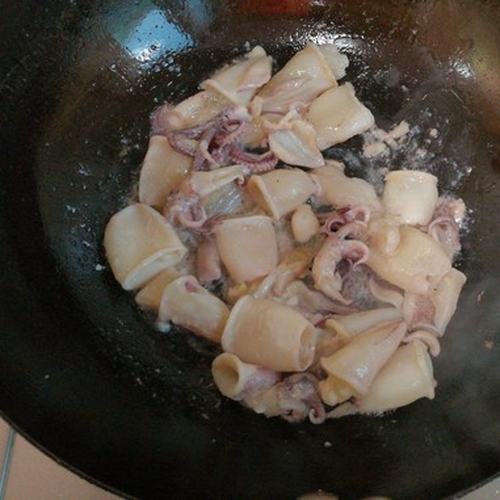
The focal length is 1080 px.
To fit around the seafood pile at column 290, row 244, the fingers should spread 185 mm.
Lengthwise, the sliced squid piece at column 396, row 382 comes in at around 54 mm.
